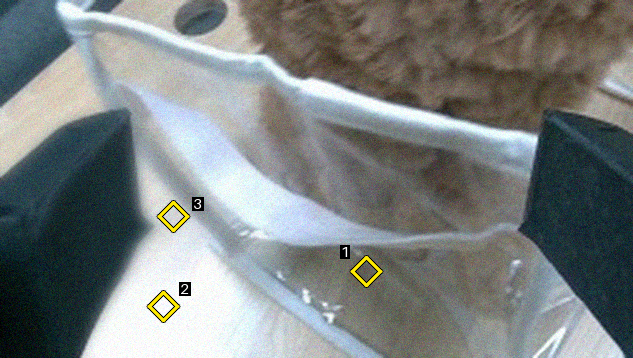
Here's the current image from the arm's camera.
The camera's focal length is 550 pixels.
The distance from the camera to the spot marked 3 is 373 millimeters.
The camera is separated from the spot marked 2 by 339 millimeters.
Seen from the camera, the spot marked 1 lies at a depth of 331 millimeters.
